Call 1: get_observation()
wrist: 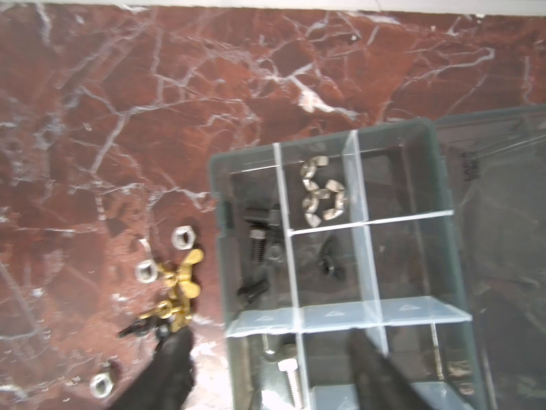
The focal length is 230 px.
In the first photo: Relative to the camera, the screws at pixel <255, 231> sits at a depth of 23 centimetres.
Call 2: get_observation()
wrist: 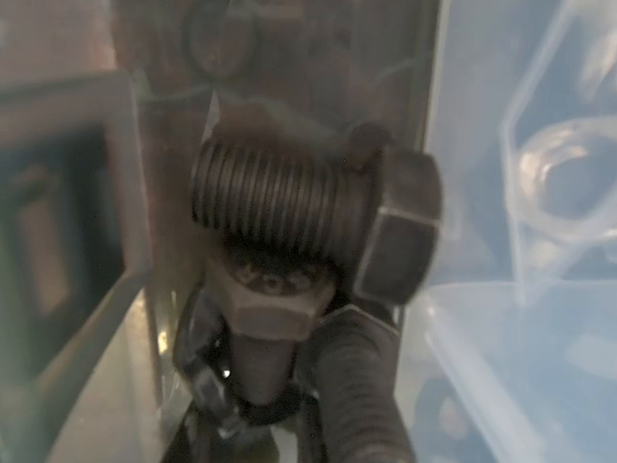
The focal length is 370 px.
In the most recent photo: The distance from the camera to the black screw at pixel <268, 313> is 6 centimetres.
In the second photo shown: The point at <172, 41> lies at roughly 7 centimetres from the camera.
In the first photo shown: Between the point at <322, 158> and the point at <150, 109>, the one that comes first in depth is the point at <322, 158>.
